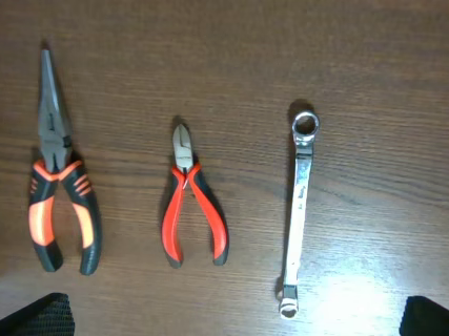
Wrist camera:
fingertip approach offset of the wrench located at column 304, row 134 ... 6 inches.
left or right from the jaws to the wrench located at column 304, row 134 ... Right.
